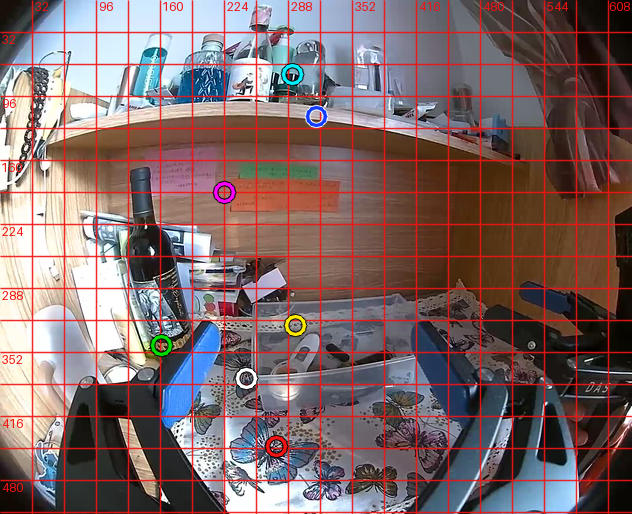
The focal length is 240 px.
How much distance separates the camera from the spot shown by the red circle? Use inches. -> 8.0 inches
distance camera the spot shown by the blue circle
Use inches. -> 8.3 inches
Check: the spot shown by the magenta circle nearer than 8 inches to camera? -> no
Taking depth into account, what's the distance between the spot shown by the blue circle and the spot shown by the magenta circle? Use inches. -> 10.2 inches
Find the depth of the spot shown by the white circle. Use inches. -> 11.7 inches
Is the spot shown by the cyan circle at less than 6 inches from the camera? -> no
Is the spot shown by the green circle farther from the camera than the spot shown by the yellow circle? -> no
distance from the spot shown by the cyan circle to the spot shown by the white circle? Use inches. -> 16.5 inches
